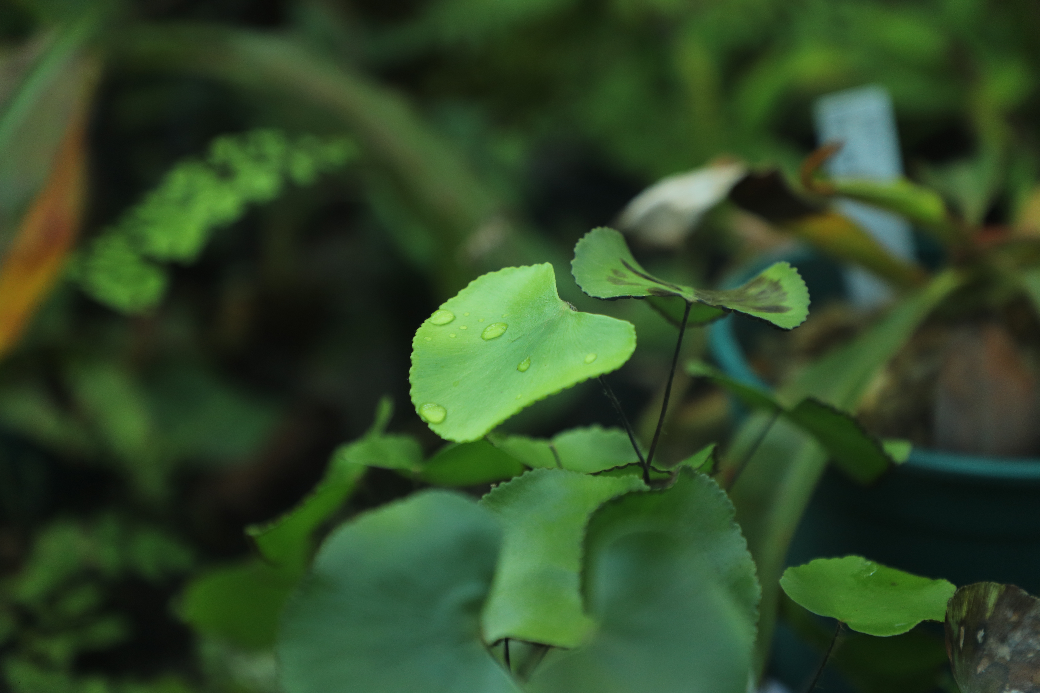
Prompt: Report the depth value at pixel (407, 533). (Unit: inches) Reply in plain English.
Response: 6.8 inches from the camera.

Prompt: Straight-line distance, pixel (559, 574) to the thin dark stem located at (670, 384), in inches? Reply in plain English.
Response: Best guess: 1.7 inches.

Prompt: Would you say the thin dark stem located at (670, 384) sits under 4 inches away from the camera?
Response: no

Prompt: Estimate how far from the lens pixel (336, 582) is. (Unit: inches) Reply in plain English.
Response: Pixel (336, 582) sits about 6.6 inches away.

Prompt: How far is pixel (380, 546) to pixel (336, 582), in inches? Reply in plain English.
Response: I'd say 0.4 inches.

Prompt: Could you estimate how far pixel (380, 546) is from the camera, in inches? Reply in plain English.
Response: I'd say 6.7 inches.

